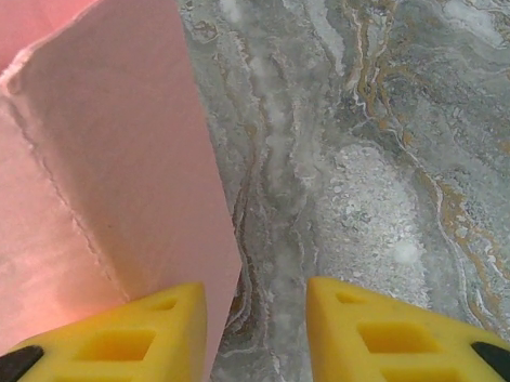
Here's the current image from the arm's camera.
Quick one: lateral offset from the jaws to the paper box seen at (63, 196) (centimetres)? Tell me briefly.
Looks like 3.1 cm to the left.
The paper box - up or down from the gripper's centerline in the wrist image? Tell me briefly.
Needs to go up.
